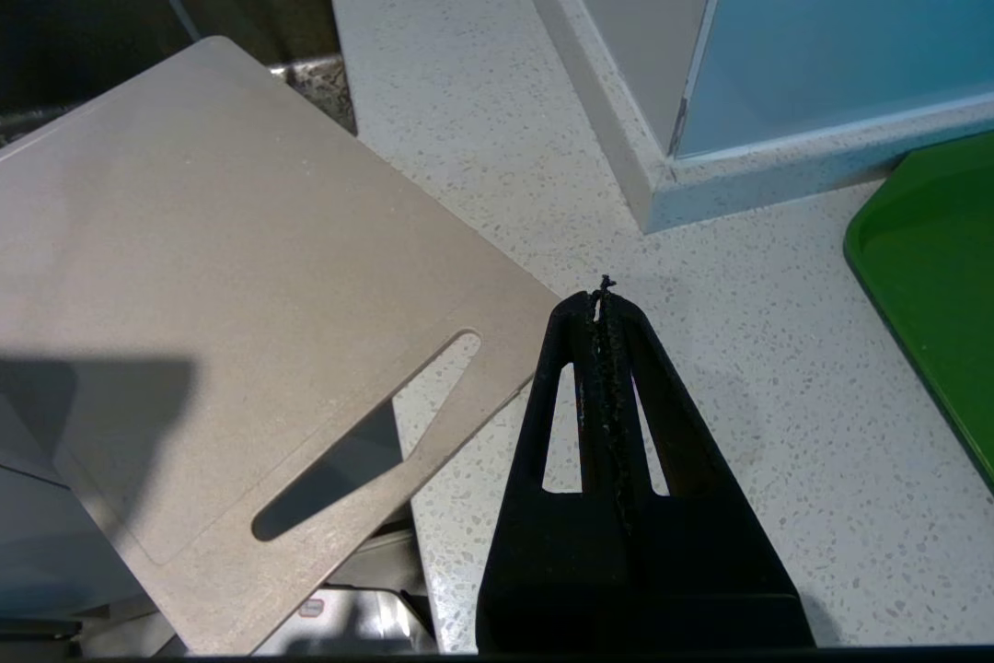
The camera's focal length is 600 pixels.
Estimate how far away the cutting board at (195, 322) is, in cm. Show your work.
True span: about 24.8 cm
Edge pixels: (53, 461), (370, 152)
Span in pixels = sqrt((370 - 53)^2 + (461 - 152)^2) = 443 px
Depth = focal length * true span / span in pixels = 600 * 24.8 / 443 = 33.6 cm
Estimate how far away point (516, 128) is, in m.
0.408
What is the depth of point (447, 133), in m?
0.406
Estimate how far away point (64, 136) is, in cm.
40.1
